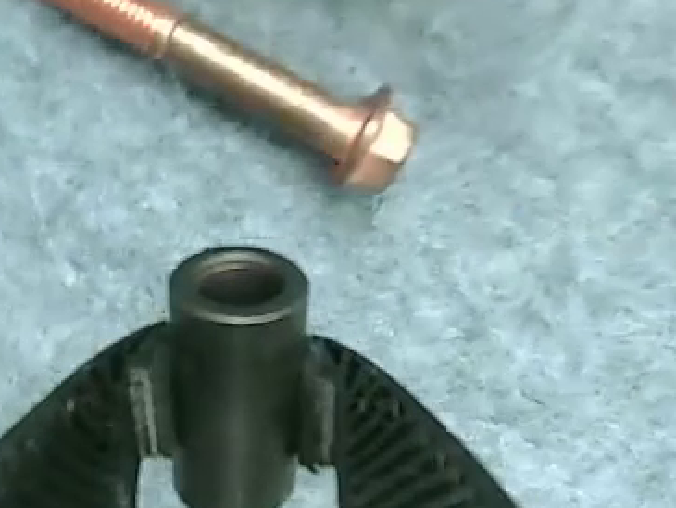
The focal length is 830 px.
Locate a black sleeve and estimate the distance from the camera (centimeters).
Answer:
[239, 388], 11.0 centimeters

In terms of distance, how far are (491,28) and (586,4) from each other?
0.66 inches

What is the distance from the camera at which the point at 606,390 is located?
7.02 inches

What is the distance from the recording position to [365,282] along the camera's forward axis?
16.6 centimetres

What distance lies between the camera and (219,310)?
10.7 cm

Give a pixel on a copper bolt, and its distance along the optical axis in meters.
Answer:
(213, 65), 0.140 meters

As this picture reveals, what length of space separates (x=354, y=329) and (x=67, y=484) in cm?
8.6

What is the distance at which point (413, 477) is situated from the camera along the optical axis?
97mm

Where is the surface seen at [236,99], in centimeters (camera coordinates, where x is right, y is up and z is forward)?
(-1.8, 2.7, 14.4)

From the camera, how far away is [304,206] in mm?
160

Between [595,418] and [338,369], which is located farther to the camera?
[595,418]

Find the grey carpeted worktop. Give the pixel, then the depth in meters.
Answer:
(639, 308), 0.171 meters

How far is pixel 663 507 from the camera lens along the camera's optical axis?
190 millimetres

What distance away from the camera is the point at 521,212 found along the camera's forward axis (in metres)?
0.162

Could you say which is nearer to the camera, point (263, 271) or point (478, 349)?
point (263, 271)

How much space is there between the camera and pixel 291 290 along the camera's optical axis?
11.1 centimetres

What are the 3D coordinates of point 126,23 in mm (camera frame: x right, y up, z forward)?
(-36, 39, 138)

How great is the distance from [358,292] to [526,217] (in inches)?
1.40

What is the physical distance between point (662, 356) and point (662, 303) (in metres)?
0.012
